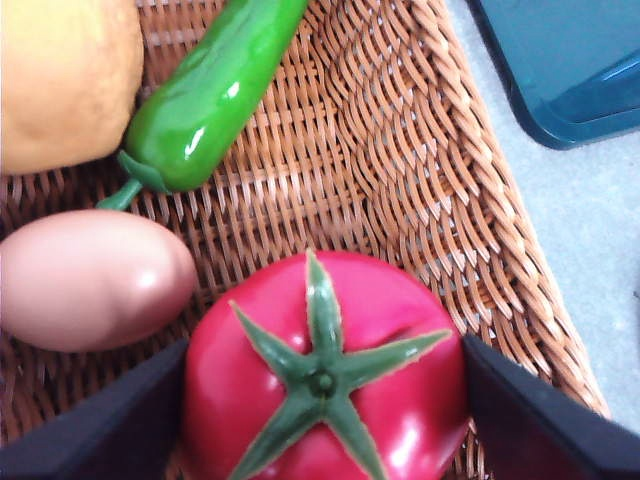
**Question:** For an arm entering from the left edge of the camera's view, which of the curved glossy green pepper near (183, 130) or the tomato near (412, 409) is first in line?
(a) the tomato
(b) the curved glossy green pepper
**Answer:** b

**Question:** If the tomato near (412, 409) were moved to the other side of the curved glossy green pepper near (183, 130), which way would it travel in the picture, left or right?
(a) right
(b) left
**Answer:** b

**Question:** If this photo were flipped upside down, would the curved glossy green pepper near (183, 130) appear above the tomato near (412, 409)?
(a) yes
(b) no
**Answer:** b

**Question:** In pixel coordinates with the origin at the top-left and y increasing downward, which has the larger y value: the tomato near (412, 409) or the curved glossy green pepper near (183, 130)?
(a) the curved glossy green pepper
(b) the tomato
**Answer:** b

